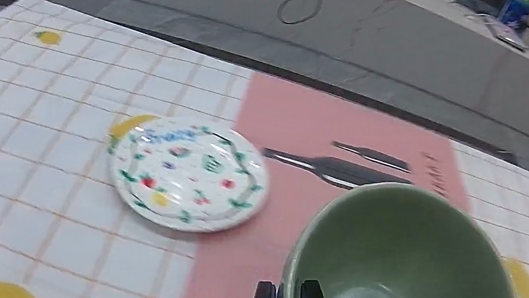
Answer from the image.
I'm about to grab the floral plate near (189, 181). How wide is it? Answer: About 15.2 centimetres
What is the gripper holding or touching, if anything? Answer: A green bowl-like object
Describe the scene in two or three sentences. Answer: A white plate with a colorful printed pattern sits on a table with a white, grid-patterned covering. Next to it is a pink mat printed with dark utensil shapes, and a green bowl-like object is close to the camera in the lower right. Beyond the table edge there is a gray surface.
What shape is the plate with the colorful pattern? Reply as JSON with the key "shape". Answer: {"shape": "round"}
